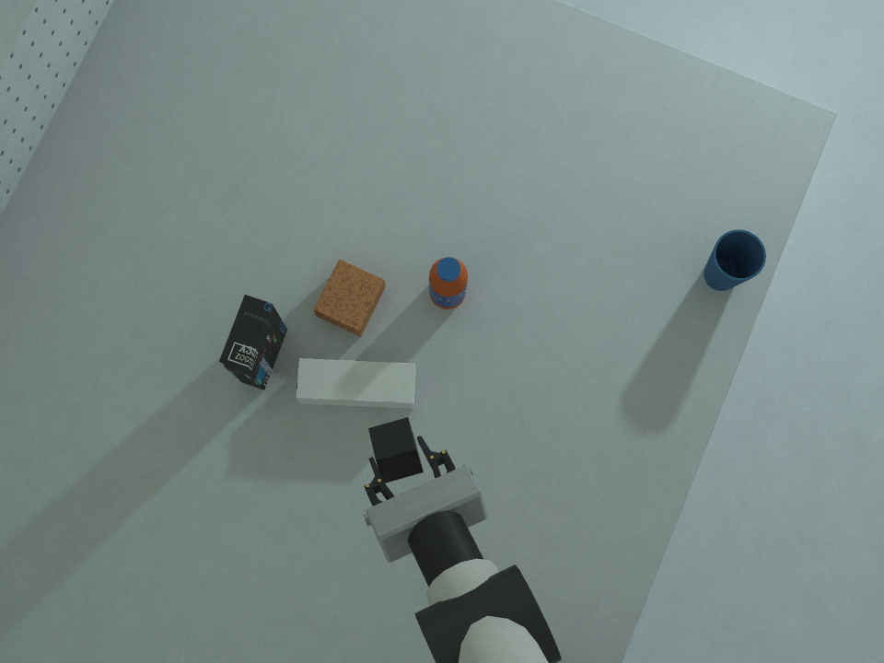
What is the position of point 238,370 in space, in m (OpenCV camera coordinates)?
(-0.257, 0.049, 1.536)

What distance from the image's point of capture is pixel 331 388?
5.301 feet

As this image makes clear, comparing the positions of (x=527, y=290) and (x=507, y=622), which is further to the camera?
(x=527, y=290)

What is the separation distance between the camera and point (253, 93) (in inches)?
68.98

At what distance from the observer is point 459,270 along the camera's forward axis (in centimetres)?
156.8

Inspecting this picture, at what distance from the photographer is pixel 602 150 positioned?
174.0cm

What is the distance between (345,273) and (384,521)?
0.424 metres

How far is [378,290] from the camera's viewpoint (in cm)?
165.4

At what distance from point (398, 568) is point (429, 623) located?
1.269ft

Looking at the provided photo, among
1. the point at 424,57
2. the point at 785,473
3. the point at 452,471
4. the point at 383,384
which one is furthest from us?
the point at 785,473

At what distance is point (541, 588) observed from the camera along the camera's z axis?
1.622m

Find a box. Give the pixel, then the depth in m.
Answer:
[350, 297], 1.651 m

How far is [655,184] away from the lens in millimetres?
1731

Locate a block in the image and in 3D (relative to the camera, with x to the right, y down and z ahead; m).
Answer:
(355, 383), at (-0.114, 0.069, 1.617)

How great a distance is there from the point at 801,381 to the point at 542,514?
3.666 feet

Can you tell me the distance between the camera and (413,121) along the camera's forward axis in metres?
1.746

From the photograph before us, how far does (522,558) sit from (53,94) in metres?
0.919

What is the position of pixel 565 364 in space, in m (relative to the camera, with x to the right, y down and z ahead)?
(0.171, 0.045, 1.680)

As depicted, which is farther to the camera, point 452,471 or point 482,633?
point 452,471
